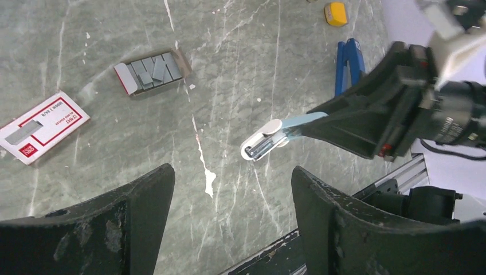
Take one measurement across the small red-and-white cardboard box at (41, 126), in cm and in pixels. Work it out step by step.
Actual size ≈ 3.7 cm
Endpoints: (29, 111), (54, 144)
Size in the image = √((54 - 29)² + (144 - 111)²) = 41 px
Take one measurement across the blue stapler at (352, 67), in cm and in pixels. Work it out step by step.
Actual size ≈ 5.5 cm
Endpoints: (336, 66), (364, 68)
Size in the image = √((364 - 336)² + (68 - 66)²) = 28 px
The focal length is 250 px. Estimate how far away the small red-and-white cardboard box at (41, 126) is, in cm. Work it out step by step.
Depth = focal length · actual size / size in the image = 250 · 3.7 / 41 = 22.6 cm
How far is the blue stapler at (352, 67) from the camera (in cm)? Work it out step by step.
Depth = focal length · actual size / size in the image = 250 · 5.5 / 28 = 49.1 cm
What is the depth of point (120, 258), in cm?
8.2
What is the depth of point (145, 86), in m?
0.294
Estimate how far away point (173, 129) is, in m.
0.317
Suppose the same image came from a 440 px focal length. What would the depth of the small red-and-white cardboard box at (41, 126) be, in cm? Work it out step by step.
Depth = focal length · actual size / size in the image = 440 · 3.7 / 41 = 39.7 cm
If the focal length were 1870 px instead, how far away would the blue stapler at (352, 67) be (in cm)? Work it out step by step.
Depth = focal length · actual size / size in the image = 1870 · 5.5 / 28 = 367.3 cm
